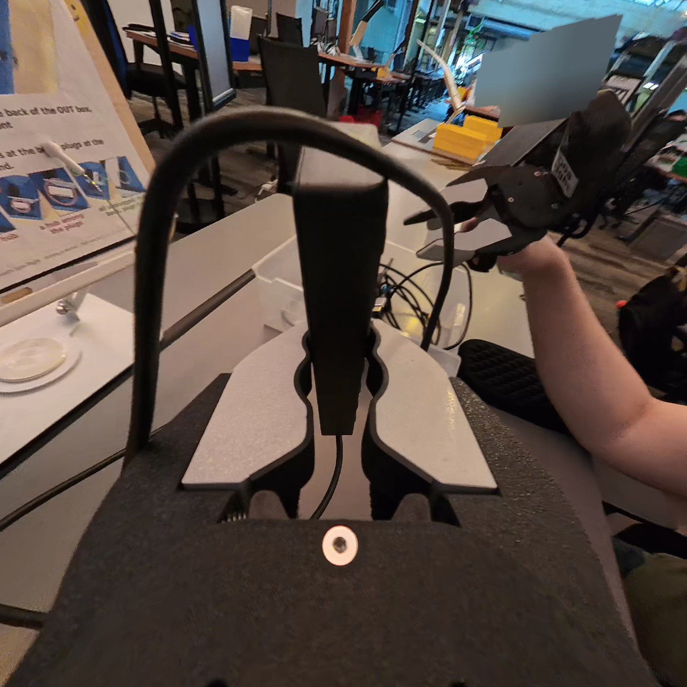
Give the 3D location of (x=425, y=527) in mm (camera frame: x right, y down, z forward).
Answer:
(15, 33, 52)

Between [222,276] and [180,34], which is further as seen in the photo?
[180,34]

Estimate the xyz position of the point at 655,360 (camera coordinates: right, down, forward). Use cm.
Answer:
(131.7, 7.0, 121.6)

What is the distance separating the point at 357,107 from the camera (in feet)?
14.520

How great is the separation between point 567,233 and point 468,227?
1780 mm

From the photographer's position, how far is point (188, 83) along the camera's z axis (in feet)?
6.276

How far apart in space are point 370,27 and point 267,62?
564.2cm

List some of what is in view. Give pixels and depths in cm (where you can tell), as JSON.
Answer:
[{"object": "black mat", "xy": [513, 375], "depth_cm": 44.7}, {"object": "instruction board", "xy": [55, 149], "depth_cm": 22.7}, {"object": "clear plastic box", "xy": [275, 275]}, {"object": "long black USB hub", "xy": [338, 260], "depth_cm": 7.7}, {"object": "white stand", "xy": [55, 356], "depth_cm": 32.8}]

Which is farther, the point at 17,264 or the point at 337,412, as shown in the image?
the point at 17,264

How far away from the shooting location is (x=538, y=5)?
4.499 meters

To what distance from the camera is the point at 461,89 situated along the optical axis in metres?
3.398

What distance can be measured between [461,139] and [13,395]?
206.1 centimetres

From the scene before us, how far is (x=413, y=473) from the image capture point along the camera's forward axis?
65mm

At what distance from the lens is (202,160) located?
1.98 inches

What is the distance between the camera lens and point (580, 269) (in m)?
2.697

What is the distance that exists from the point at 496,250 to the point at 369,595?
0.310m

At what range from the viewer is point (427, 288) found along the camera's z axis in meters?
0.515

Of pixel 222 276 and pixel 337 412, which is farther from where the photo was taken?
pixel 222 276
